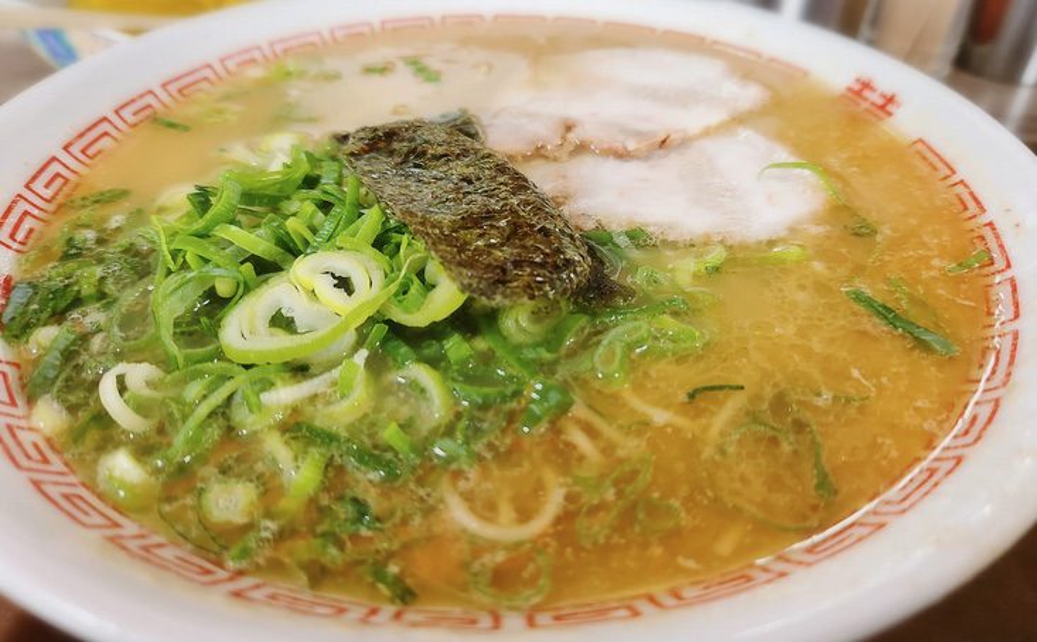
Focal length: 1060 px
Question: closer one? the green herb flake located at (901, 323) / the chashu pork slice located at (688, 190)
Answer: the green herb flake

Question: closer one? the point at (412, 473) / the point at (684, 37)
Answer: the point at (412, 473)

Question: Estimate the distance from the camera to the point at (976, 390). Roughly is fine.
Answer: around 18 cm

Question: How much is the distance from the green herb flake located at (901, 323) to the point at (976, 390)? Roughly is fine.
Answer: around 2 cm

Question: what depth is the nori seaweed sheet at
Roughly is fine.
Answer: around 20 cm

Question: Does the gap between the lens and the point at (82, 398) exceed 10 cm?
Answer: yes

